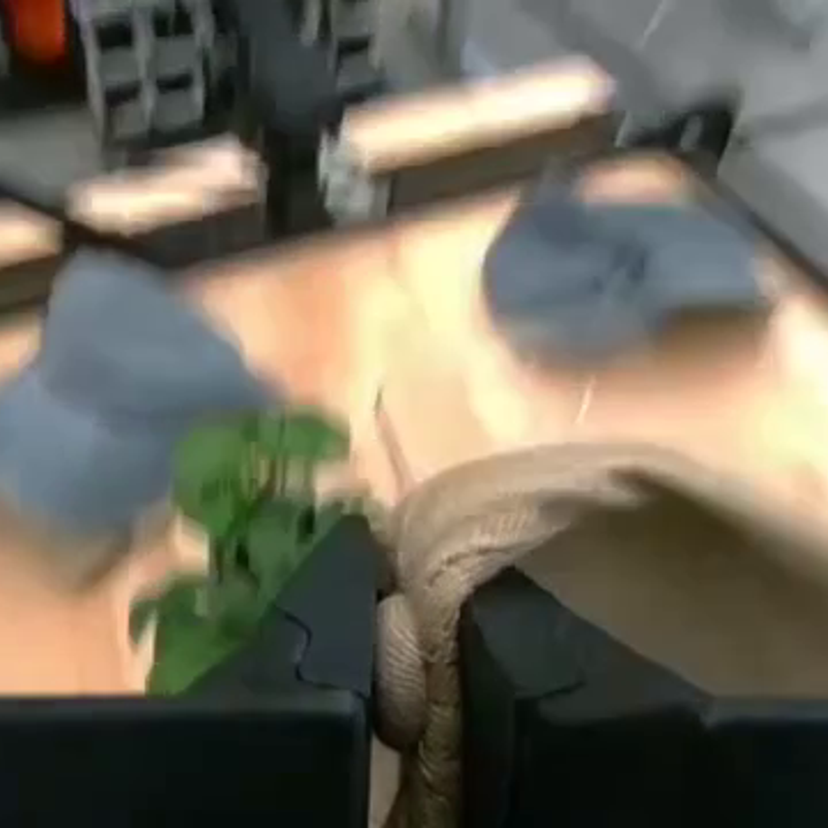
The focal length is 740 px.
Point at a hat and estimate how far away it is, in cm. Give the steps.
Pixel: (596, 267)
Edge pixels: (487, 259), (766, 303)
Size in the image = sqrt((766 - 487)^2 + (303 - 259)^2) = 282 px
True size ≈ 22.0 cm
Distance from the camera = focal length * true size / size in the image = 740 * 22.0 / 282 = 57.7 cm
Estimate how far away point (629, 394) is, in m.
0.545
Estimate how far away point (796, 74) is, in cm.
238.7
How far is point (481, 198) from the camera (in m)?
0.705
